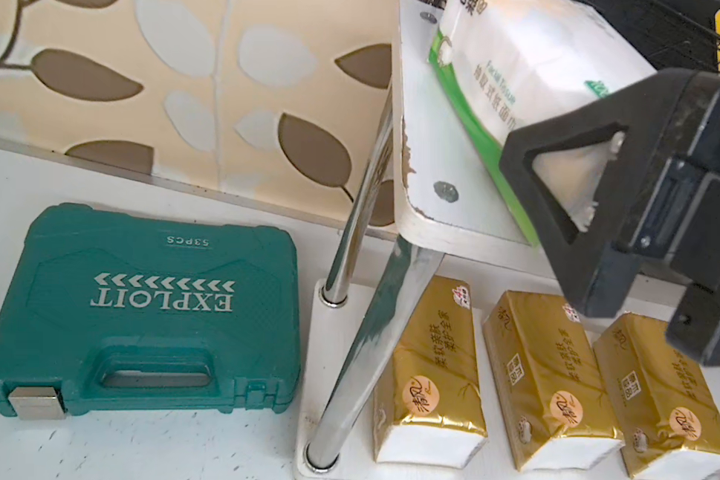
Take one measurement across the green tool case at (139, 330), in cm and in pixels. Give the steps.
Actual size ≈ 18.4 cm
Edge pixels: (137, 217), (141, 408)
Size in the image = √((141 − 137)² + (408 − 217)²) = 191 px
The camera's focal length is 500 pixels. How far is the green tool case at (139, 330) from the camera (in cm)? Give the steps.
Depth = focal length × actual size / size in the image = 500 × 18.4 / 191 = 48.2 cm
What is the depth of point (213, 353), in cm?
44.8
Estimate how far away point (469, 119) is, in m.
0.247
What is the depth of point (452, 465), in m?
0.442
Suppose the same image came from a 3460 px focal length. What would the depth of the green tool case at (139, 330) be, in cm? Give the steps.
Depth = focal length × actual size / size in the image = 3460 × 18.4 / 191 = 333.3 cm
